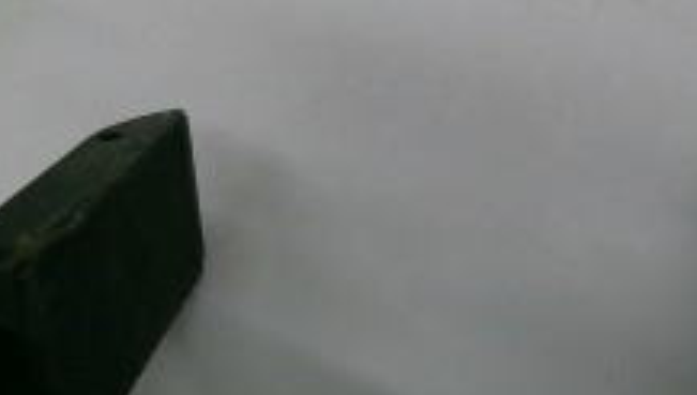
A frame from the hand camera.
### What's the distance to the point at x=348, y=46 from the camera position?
About 149 mm

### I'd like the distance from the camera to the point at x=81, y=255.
About 76 mm

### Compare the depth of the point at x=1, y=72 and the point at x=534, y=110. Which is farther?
The point at x=1, y=72

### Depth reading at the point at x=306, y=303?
About 136 mm

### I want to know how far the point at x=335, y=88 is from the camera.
About 147 mm

